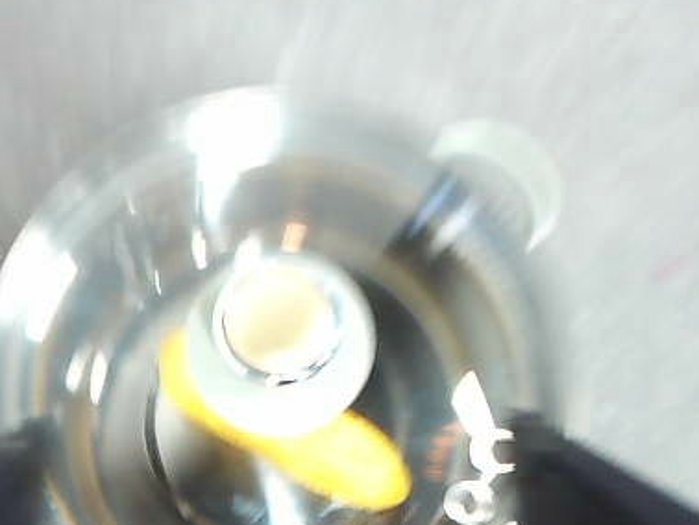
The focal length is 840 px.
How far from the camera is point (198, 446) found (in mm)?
417

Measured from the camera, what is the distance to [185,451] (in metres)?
0.416

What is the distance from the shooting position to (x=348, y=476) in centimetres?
37.5

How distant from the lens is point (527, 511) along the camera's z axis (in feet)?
0.400

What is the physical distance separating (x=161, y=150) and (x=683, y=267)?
12.67 inches

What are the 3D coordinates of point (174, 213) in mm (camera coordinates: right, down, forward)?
(-80, -23, 380)

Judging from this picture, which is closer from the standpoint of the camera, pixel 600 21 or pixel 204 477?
pixel 204 477

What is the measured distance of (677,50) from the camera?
56.9 cm

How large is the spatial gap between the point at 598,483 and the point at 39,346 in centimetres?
28.4

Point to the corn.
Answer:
[311,446]

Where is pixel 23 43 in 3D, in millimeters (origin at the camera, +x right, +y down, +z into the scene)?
(-213, -144, 537)

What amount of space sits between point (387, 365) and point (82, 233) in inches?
6.59

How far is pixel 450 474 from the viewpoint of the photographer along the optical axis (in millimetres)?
399

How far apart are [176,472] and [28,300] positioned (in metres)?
0.126

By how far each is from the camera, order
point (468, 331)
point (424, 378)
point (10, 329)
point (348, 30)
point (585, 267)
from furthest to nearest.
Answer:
point (348, 30) > point (585, 267) > point (424, 378) > point (468, 331) > point (10, 329)

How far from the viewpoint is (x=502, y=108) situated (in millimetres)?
547

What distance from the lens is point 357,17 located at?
1.838 ft

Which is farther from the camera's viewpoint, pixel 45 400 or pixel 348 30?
pixel 348 30
